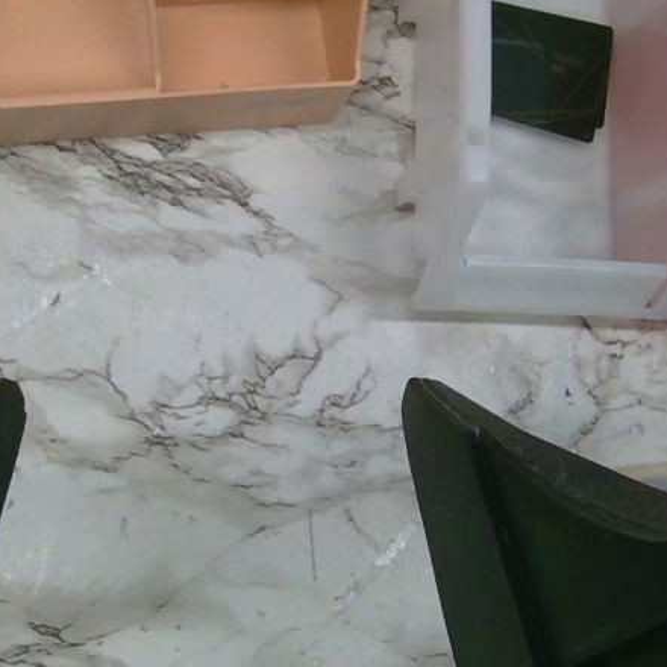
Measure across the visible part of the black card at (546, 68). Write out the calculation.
Actual size ≈ 5.7 cm
Endpoints: (533, 126), (558, 16)
Size in pixels = √((558 − 533)² + (126 − 16)²) = 113 px
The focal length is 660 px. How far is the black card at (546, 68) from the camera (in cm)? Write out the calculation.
Distance = focal length × actual size / size in pixels = 660 × 5.7 / 113 = 33.3 cm
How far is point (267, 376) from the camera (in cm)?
29.6
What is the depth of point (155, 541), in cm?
28.4
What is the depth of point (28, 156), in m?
0.294
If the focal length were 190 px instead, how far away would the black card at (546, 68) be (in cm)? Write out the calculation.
Distance = focal length × actual size / size in pixels = 190 × 5.7 / 113 = 9.6 cm
